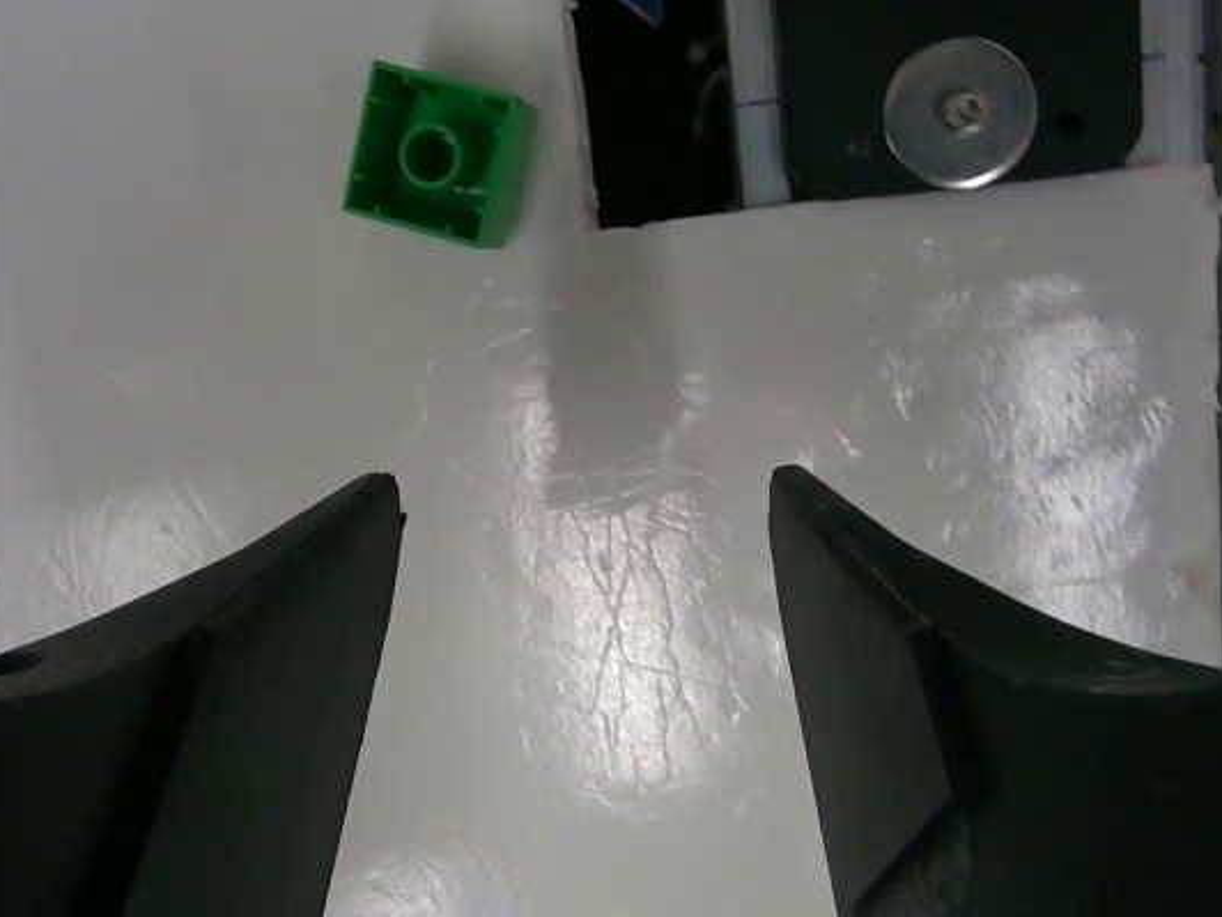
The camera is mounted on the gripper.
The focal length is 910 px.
the green brick at (439, 159) width estimate:
3 centimeters
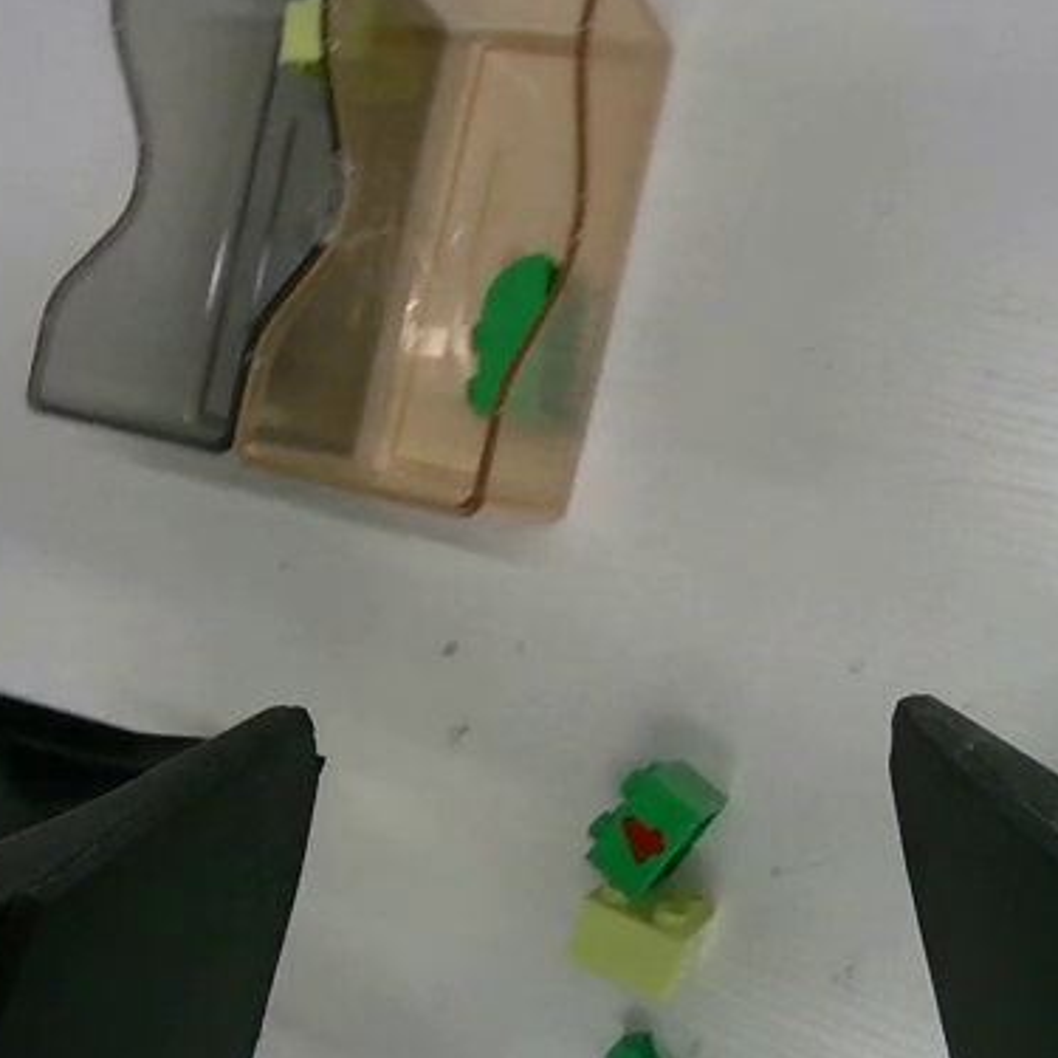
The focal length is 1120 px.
the dark green lego at (670, 805) width estimate:
2 centimeters
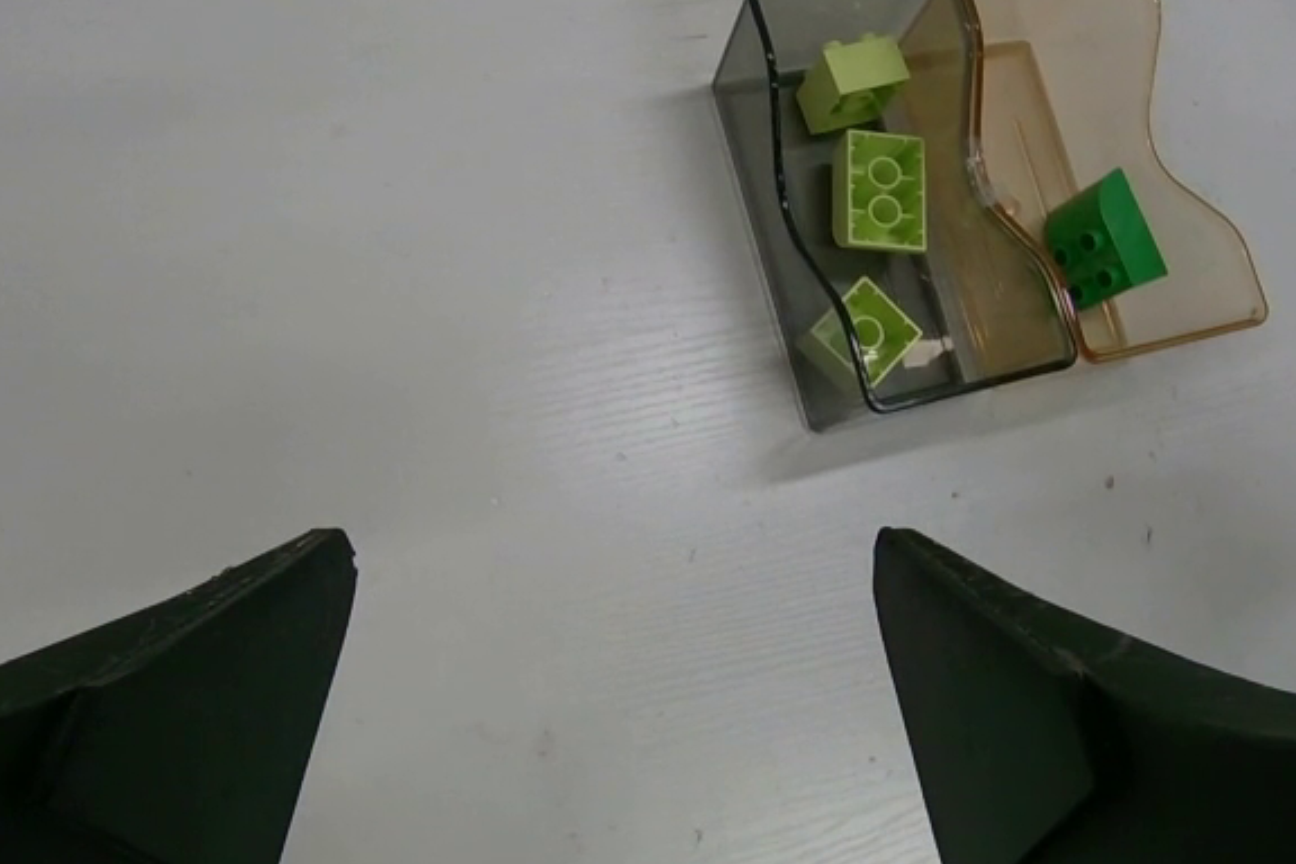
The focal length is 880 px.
the small yellow-green lego at (856, 77) width estimate:
4 centimeters
